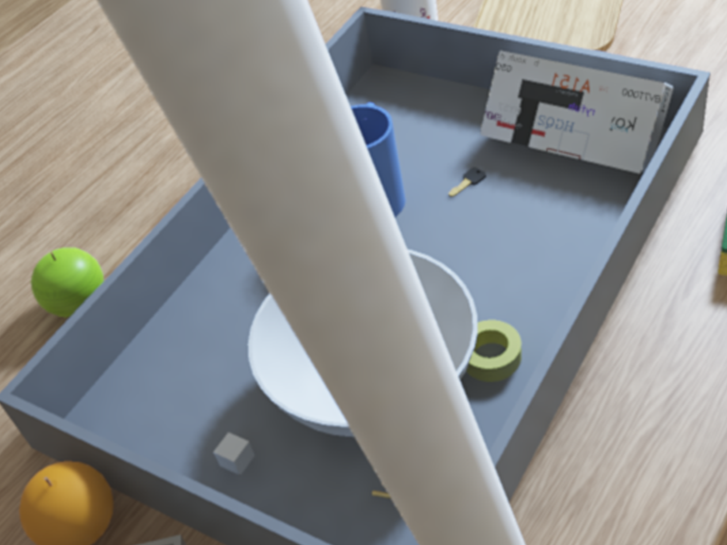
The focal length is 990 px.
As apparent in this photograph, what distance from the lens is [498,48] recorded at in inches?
41.93

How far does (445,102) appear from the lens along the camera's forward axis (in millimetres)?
1109

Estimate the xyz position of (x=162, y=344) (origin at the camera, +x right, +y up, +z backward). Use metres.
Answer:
(-0.188, -0.067, -0.927)

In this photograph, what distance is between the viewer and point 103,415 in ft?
2.887

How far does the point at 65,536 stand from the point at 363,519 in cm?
22.7

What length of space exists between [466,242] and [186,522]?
1.219 ft

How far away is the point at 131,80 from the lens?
124.3 cm

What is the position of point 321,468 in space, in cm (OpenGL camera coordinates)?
(-3.4, -16.0, -80.6)

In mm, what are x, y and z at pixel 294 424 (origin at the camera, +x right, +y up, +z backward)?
(-59, -129, -840)

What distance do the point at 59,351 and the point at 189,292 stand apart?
15.4 cm

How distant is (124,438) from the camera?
85.9 centimetres

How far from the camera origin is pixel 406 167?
1.044m

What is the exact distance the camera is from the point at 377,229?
28.6 centimetres

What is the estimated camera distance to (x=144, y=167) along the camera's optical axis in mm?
1118

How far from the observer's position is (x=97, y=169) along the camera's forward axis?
113.0 cm
